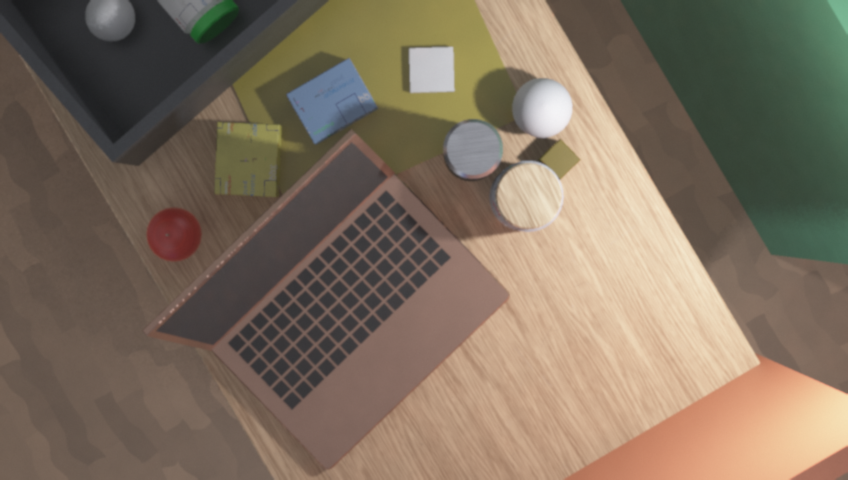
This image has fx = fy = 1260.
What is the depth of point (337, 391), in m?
1.50
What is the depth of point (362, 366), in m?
1.50
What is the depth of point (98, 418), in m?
2.32
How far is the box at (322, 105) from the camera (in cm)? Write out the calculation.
True size ≈ 8.6 cm
Edges: (300, 119), (363, 83)
Apparent size = √((363 − 300)² + (119 − 83)²) = 73 px
Distance = focal length × true size / apparent size = 1260 × 8.6 / 73 = 148.4 cm
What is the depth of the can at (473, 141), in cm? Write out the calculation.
True size ≈ 6.7 cm
Edges: (473, 119), (473, 180)
Apparent size = 180 − 119 = 61 px
Distance = focal length × true size / apparent size = 1260 × 6.7 / 61 = 138.4 cm
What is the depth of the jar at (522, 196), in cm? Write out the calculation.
True size ≈ 8.0 cm
Edges: (490, 196), (562, 196)
Apparent size = 562 − 490 = 72 px
Distance = focal length × true size / apparent size = 1260 × 8.0 / 72 = 140.0 cm
